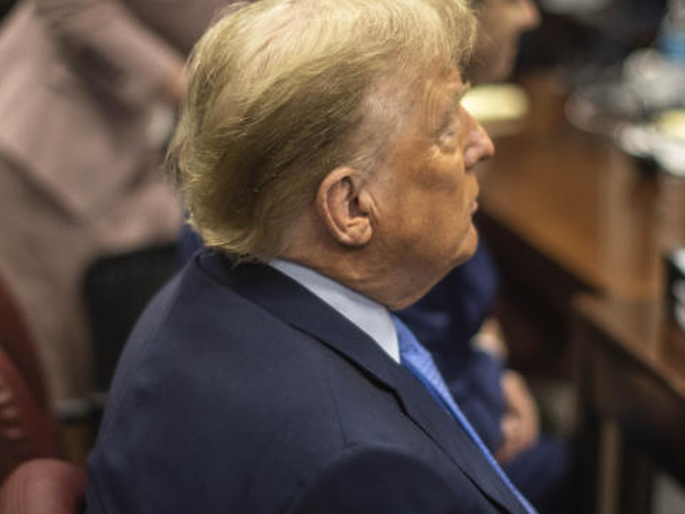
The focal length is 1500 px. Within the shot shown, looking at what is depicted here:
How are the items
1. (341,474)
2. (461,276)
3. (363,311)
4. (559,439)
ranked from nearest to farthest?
(341,474), (363,311), (461,276), (559,439)

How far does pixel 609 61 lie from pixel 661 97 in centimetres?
53

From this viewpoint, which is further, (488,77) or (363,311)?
(488,77)

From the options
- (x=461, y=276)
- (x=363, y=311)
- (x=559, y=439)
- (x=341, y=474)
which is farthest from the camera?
(x=559, y=439)

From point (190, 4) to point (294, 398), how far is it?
1.59 metres

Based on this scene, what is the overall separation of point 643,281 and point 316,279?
1006mm

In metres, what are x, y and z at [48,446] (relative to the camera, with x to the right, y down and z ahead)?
(-0.32, 0.21, 1.64)

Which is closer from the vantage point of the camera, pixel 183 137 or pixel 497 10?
pixel 183 137

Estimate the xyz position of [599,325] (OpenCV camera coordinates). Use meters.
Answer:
(0.34, 0.09, 1.98)

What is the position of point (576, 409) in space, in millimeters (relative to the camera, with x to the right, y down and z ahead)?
(340, 221, 2166)

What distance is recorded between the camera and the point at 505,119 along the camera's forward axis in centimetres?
339

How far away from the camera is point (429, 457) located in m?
1.14

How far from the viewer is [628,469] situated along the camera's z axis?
233cm

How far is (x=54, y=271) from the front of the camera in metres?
2.71

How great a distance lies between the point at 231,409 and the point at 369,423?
106 mm

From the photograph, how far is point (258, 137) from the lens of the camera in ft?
3.96

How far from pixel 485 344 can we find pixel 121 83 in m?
0.78

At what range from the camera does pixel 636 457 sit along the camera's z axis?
2.32 m

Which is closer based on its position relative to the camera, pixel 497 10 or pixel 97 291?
pixel 497 10

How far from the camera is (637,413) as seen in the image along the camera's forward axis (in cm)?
187

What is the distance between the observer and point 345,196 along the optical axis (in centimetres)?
124

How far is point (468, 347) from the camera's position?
6.58ft

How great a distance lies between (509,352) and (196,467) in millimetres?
1723
